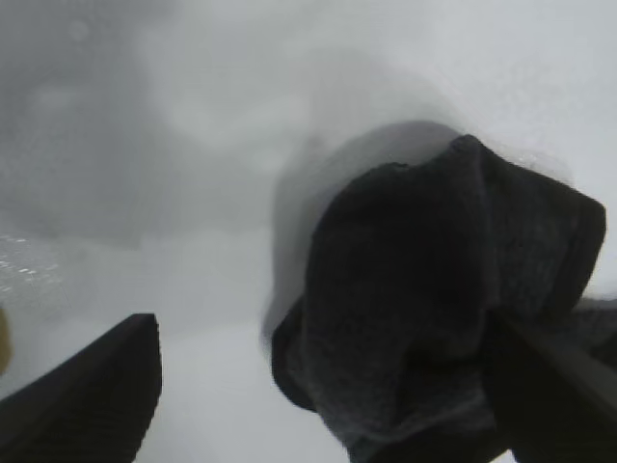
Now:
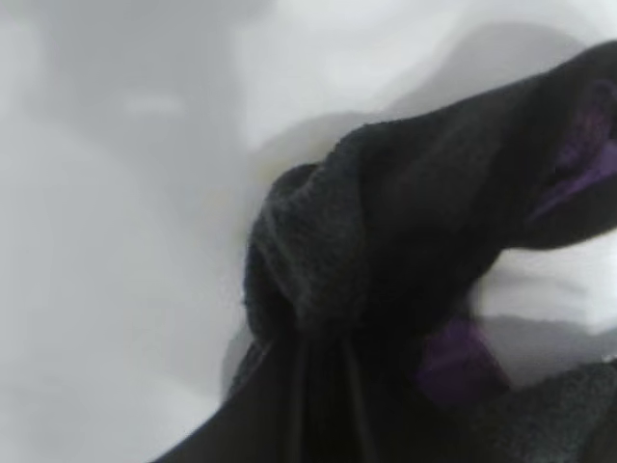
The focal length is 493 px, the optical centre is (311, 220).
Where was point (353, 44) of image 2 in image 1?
out of view
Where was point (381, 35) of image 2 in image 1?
out of view
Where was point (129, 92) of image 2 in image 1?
out of view
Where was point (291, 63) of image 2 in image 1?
out of view
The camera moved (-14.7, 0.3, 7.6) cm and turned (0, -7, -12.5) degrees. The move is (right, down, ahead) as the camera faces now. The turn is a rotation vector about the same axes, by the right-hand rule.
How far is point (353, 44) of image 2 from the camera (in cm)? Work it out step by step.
In image 1: out of view, so can't triangulate
Depth ≈ 11.7 cm
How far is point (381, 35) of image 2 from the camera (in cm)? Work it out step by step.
In image 1: out of view, so can't triangulate
Depth ≈ 11.6 cm
